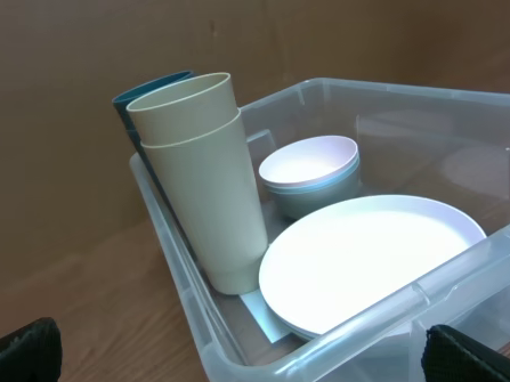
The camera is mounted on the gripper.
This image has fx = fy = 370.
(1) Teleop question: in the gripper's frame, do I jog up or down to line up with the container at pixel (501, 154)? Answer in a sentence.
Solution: To aim directly at the container at pixel (501, 154), the end effector must shift, in its own frame, down.
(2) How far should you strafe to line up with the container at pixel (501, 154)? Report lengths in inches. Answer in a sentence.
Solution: For the fingers to line up with the container at pixel (501, 154), the hand should shift 8.1 in right.
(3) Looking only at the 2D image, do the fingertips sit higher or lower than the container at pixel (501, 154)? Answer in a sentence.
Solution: The fingertips are lower in the 2D image.
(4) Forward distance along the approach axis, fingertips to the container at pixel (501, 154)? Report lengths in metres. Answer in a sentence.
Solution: Ignoring sideways offset, the container at pixel (501, 154) is ahead of the fingertips along the approach axis by 0.213 m.
